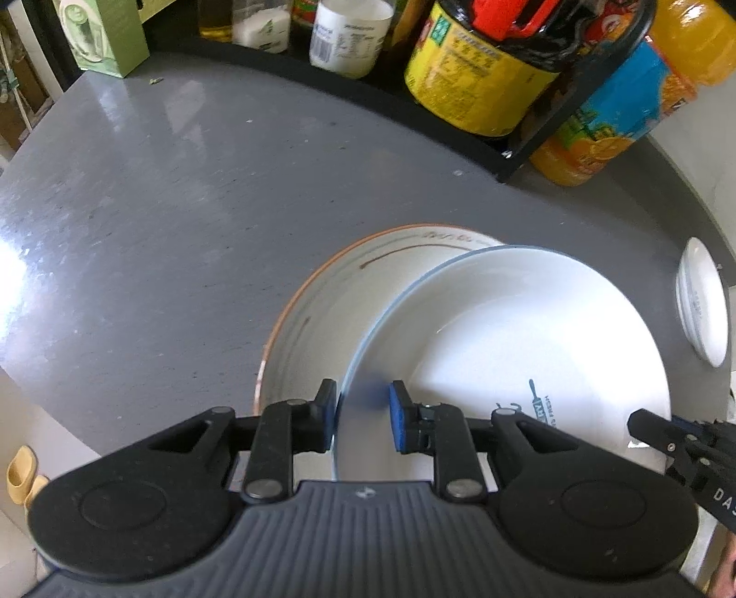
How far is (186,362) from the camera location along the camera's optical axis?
174 millimetres

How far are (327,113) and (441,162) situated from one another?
0.095 m

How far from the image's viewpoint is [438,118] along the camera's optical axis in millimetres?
218

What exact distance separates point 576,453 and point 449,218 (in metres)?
0.192

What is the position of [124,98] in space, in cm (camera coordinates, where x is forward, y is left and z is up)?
(19.6, 20.5, 17.6)

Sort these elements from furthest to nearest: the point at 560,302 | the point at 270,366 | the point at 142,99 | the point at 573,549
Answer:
the point at 142,99, the point at 560,302, the point at 270,366, the point at 573,549

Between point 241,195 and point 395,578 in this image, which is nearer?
point 395,578

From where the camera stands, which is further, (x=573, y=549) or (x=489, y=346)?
(x=489, y=346)

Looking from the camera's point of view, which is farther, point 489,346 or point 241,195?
point 241,195

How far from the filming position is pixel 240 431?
8.8 cm

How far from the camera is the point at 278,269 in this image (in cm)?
19.7

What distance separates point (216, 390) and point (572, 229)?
305 mm

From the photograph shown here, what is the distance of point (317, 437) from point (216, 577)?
6.3 centimetres

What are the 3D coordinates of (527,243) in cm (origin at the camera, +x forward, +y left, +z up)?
(24.4, -12.7, 4.8)

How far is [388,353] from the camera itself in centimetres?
15.3

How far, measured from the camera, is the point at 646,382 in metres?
0.150

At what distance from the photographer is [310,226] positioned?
207 millimetres

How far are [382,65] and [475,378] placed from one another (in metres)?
0.250

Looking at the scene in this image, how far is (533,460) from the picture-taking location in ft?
0.215

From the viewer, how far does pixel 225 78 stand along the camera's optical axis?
0.717ft

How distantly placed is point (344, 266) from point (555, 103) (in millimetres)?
189

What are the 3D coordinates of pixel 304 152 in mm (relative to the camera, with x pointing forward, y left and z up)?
(218, 43, 106)

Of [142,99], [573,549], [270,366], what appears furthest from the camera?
[142,99]
